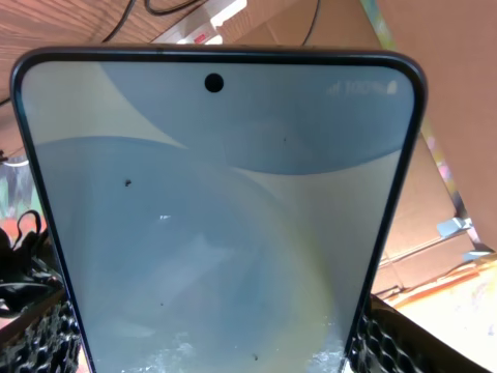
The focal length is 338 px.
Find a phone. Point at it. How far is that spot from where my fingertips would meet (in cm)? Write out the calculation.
Where the fingertips would meet: pixel (219, 306), depth ≈ 9.5 cm
Phone: pixel (222, 239), depth ≈ 7.5 cm
Forward = object depth - fingertip depth = 7.5 - 9.5 = -2.0 cm
Right of the fingertips ≈ 0.1 cm
Down from the fingertips ≈ -2.2 cm
Straight-line distance = sqrt(forward^2 + right^2 + down^2) = sqrt((-2.0)^2 + 0.1^2 + (-2.2)^2) = 3.0 cm
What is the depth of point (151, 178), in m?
0.068
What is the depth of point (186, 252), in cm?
7.6
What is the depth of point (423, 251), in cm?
95.2
